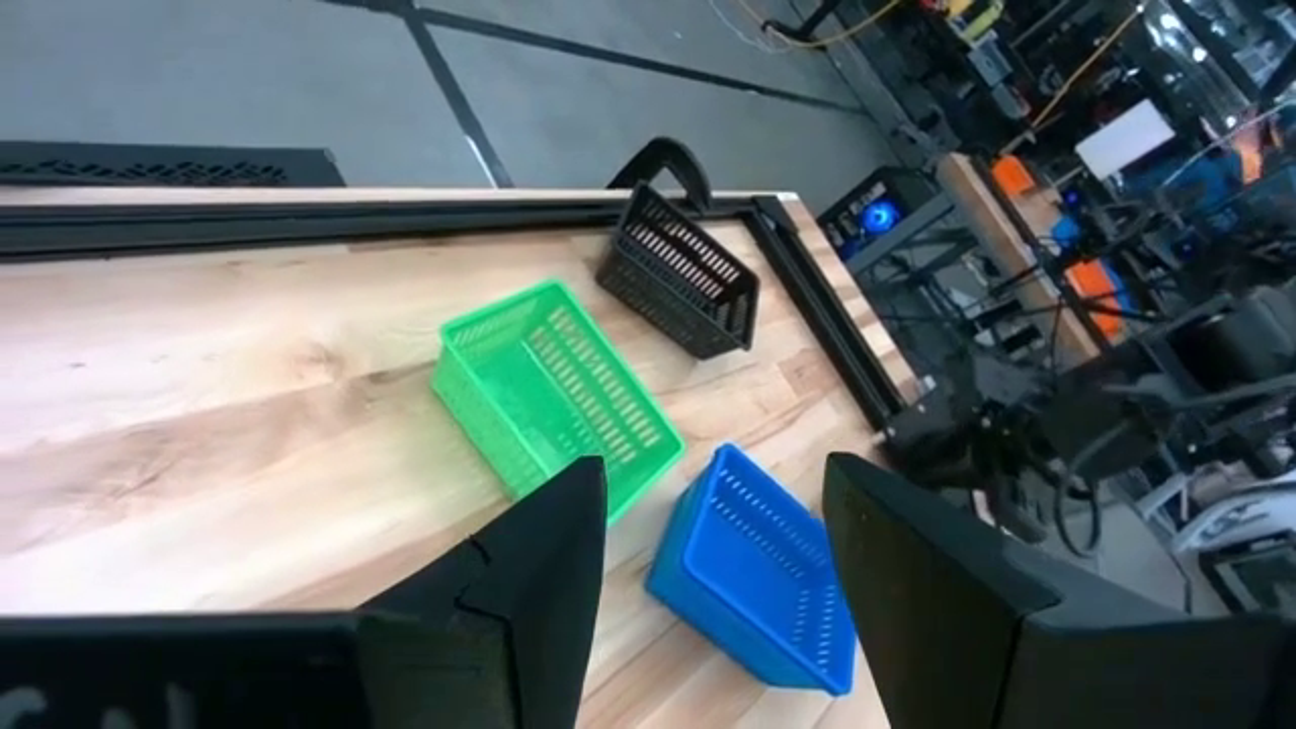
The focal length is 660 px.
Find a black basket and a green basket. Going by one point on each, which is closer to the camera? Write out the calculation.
Black basket: at (699, 272), depth: about 65.5 cm
Green basket: at (547, 397), depth: about 47.6 cm
Compare the depths: 47.6 < 65.5
Closer to the camera: green basket
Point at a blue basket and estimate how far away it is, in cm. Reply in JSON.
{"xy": [744, 578], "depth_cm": 49.8}
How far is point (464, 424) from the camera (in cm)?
41.3
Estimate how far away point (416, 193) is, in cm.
47.5
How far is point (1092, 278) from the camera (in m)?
1.994
